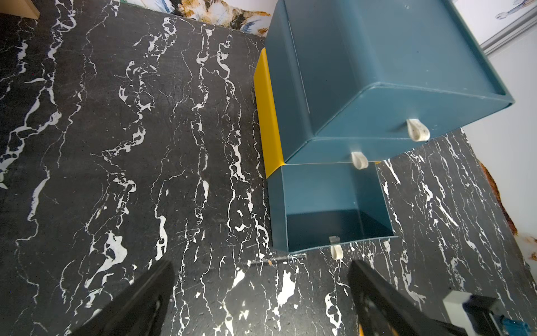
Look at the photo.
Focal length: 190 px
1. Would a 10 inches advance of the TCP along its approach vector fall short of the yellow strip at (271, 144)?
Nope.
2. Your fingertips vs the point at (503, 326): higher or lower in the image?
Higher.
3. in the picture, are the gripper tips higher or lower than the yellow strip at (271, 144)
Lower.
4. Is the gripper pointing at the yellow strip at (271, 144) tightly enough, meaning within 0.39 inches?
Nope.
